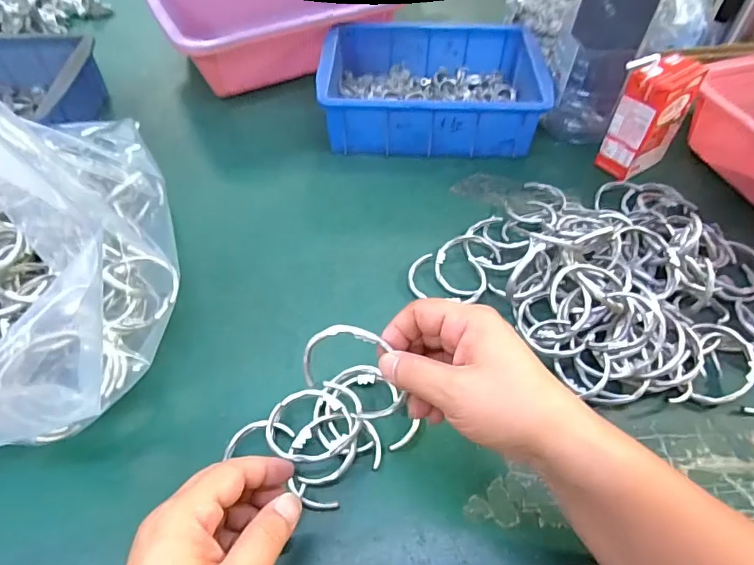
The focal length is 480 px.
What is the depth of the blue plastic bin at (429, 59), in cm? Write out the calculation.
Endpoints: (315, 90), (554, 90)
Physical size ≈ 27.9 cm
Size in the image = 554 - 315 = 239 px
Depth = focal length * physical size / size in the image = 480 * 27.9 / 239 = 56.0 cm
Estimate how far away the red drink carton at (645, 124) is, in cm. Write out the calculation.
Endpoints: (676, 53), (619, 180)
Physical size ≈ 14.0 cm
Size in the image = sqrt((676 - 619)^2 + (180 - 53)^2) = 139 px
Depth = focal length * physical size / size in the image = 480 * 14.0 / 139 = 48.3 cm
